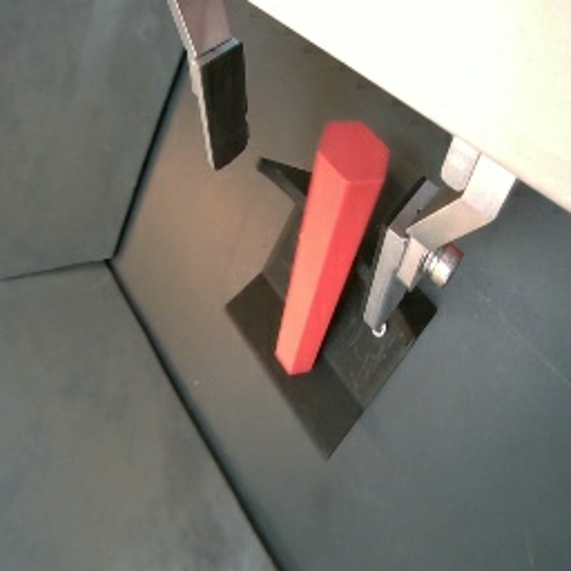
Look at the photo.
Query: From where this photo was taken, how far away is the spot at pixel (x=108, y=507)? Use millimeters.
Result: I'd say 331 mm.
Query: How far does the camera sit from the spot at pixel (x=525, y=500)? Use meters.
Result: Approximately 0.217 m.
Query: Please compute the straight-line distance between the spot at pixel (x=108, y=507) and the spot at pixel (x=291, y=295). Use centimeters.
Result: I get 25.9 cm.
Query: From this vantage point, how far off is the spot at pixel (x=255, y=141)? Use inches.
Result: Roughly 11.9 in.
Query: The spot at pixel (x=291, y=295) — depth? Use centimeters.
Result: Approximately 21.6 cm.
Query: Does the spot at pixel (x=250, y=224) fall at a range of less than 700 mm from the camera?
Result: yes
